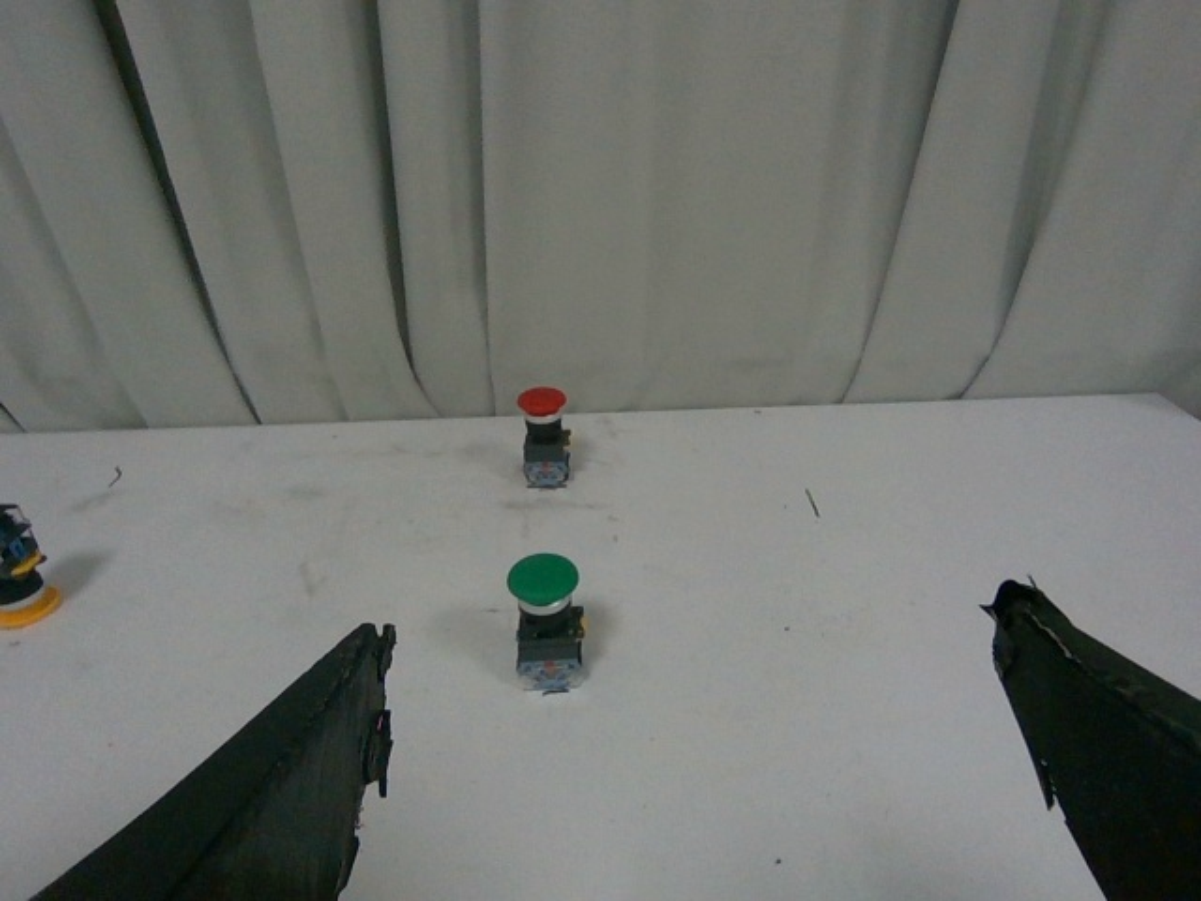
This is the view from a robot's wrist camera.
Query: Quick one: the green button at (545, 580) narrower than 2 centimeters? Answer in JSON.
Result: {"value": false}
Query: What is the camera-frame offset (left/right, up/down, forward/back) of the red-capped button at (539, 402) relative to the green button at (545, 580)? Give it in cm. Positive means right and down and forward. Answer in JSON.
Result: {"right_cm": -1.8, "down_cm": -11.0, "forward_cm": 17.9}
